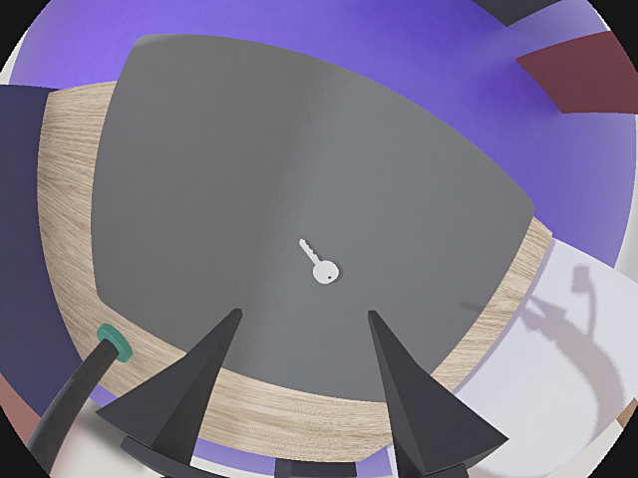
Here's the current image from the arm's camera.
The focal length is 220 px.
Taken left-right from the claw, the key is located 0.010 m right.
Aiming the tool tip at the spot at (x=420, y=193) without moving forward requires 0.113 m right and 0.060 m up.
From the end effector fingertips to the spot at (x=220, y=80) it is 0.228 m.
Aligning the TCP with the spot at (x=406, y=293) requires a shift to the right.
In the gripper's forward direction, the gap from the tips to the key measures 0.109 m.
